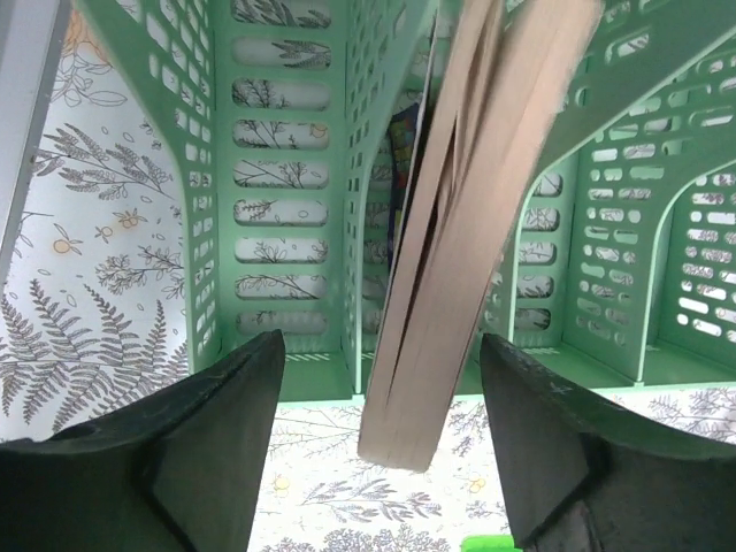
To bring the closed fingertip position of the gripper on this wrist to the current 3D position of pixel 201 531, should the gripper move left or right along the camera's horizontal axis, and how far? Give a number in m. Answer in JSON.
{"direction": "left", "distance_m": 0.033}

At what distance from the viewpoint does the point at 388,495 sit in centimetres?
36.2

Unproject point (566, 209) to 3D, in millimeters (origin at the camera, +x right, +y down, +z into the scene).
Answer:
(138, -46, 337)

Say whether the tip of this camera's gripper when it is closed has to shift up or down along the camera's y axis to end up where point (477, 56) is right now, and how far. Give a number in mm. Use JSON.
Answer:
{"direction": "up", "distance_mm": 69}

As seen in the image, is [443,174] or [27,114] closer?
[443,174]

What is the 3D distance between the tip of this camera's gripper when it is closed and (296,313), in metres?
0.187

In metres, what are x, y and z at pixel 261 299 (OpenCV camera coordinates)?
(-0.068, 0.015, 0.321)

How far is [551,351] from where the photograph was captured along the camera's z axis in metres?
0.341

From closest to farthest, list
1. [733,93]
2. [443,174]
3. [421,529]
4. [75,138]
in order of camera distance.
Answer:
[443,174]
[733,93]
[75,138]
[421,529]

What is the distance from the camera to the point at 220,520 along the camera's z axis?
0.095 meters

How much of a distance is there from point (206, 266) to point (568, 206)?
240 mm

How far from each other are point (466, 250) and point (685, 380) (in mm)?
244

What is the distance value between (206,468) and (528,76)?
0.102 metres

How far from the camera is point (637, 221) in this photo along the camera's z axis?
0.274m

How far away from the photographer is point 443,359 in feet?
0.401

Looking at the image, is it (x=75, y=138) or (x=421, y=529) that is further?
(x=421, y=529)

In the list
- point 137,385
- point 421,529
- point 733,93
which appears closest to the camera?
point 733,93

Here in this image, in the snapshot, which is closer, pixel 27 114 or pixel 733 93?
pixel 733 93

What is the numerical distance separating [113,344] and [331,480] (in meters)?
0.174

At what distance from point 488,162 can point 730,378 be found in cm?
27.3

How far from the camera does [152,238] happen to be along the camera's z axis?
1.015 feet

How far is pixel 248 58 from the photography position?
0.297 metres

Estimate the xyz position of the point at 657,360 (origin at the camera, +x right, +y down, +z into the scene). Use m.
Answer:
(0.192, 0.056, 0.317)

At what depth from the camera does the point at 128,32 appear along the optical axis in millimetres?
148

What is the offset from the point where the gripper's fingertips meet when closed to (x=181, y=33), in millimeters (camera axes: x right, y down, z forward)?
(-80, -119, 56)

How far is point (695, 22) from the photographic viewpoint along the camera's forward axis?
13.7 centimetres

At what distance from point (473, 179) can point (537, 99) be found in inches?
0.86
